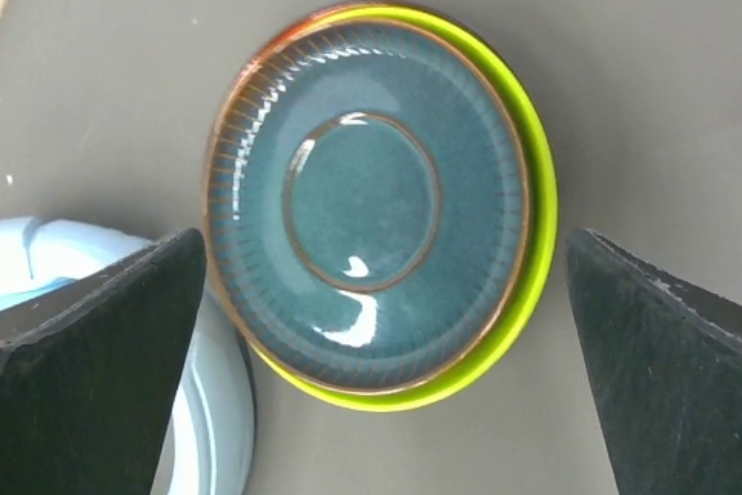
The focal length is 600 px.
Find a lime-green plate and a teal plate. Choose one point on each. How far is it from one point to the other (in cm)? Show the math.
Lime-green plate: pixel (520, 306), depth ≈ 21.1 cm
Teal plate: pixel (371, 185), depth ≈ 23.6 cm
Difference across the image ≈ 6.8 cm
Depth difference = 23.6 - 21.1 = 2.5 cm
Straight-line distance = sqrt(difference across the image^2 + depth difference^2) = sqrt(6.8^2 + 2.5^2) = 7.2 cm
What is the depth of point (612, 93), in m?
0.221
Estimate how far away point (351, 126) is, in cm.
24.1
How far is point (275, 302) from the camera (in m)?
0.246
